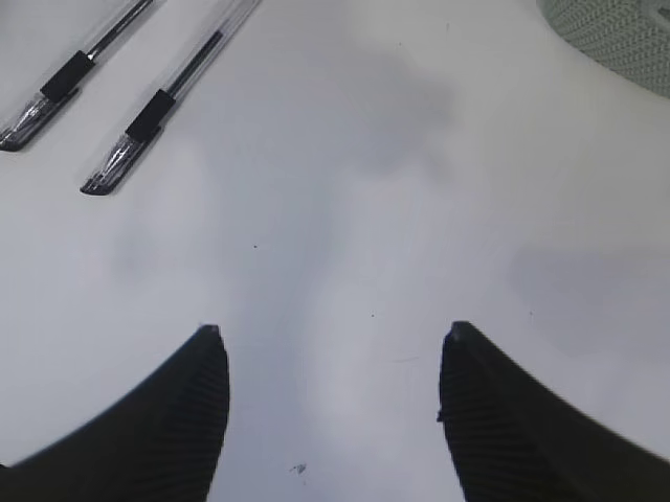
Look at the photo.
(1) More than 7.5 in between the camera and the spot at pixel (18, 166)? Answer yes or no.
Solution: yes
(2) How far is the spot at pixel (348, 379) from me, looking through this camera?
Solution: around 0.291 m
